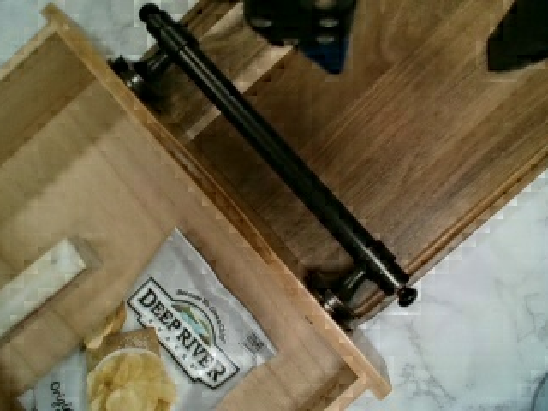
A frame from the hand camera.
need distance the chip bag located at (x=154, y=341) to the dark wooden board located at (x=456, y=146)
[cm] Round it.
29

How far does the spot at (x=478, y=288) sit from the black bar handle located at (x=285, y=161), in cm? Round it.
20

Compute the depth of the black bar handle located at (x=285, y=161) in camera coordinates. [cm] Round it.
39

Is the small pale block located at (x=19, y=297) out past 20 centimeters from the camera?
Yes.

Check the photo: how much farther is the spot at (x=278, y=208) than the spot at (x=300, y=177), in cm? Round it.
7

Depth reading at the spot at (x=343, y=286), in cm? Round it.
37

